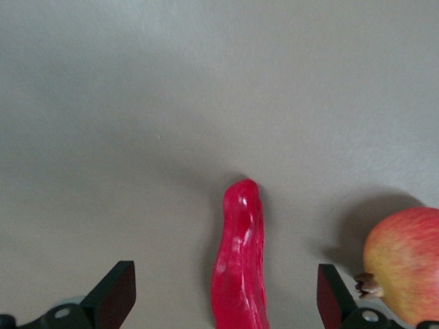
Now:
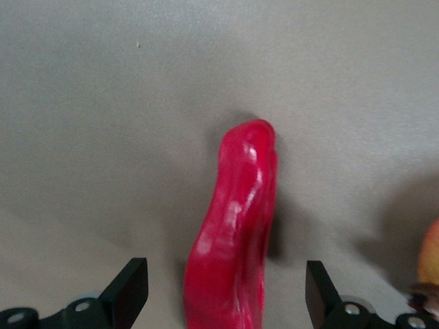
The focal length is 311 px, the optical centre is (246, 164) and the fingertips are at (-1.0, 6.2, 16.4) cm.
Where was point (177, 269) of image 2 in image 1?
[203, 283]
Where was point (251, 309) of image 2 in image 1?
[257, 304]
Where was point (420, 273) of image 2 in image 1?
[363, 267]
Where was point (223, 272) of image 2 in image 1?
[235, 282]
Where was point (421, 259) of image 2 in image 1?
[362, 258]
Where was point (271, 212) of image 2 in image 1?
[262, 238]
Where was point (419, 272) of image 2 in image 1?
[362, 266]
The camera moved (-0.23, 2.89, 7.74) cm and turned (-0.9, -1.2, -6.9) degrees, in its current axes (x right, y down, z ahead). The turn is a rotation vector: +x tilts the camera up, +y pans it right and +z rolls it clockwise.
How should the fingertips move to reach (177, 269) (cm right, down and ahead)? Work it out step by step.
In image 1: (203, 283)
Lens distortion: small
Without the rotation = (203, 283) rotated by (0.9, 1.2, 6.9) degrees = (196, 272)
Disparity in x = 196 - 177 = 19 px
Pixels from centre = 196 - 246 = -50 px
Depth = (focal length * move right - pixels from centre * move ahead) / disparity = (311 * (-0.23) - (-50) * 7.74) / 19 = (-71.53 - (-387)) / 19 = 315.47 / 19 = 16.6 cm
Right of the camera = (x - centre x) * depth / focal length = (177 - 246) * 16.6 / 311 = -3.7 cm
Down from the camera = (y - centre y) * depth / focal length = (269 - 164) * 16.6 / 311 = 5.6 cm
From the fingertips = (right, down, depth) - fingertips = (-3.7, 5.6, 16.6) - (-1.0, 6.2, 16.4) = (-2.7, -0.6, 0.2) cm
If I closed now, would that point be between the fingertips? maybe
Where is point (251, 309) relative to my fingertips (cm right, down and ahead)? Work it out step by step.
In image 1: (257, 304)
Lens distortion: small
Without the rotation = (257, 304) rotated by (0.9, 1.2, 6.9) degrees = (247, 299)
Disparity in y = 299 - 309 = -10 px
Pixels from centre = 299 - 164 = 135 px
Depth = (focal length * move down - pixels from centre * move ahead) / disparity = (311 * 2.89 - 135 * 7.74) / (-10) = (898.79 - 1044.9) / (-10) = -146.11 / (-10) = 14.6 cm
Right of the camera = (x - centre x) * depth / focal length = (251 - 246) * 14.6 / 311 = 0.2 cm
Down from the camera = (y - centre y) * depth / focal length = (309 - 164) * 14.6 / 311 = 6.8 cm
From the fingertips = (right, down, depth) - fingertips = (0.2, 6.8, 14.6) - (-1.0, 6.2, 16.4) = (1.2, 0.6, -1.8) cm
If I closed now, would that point be between the fingertips? yes
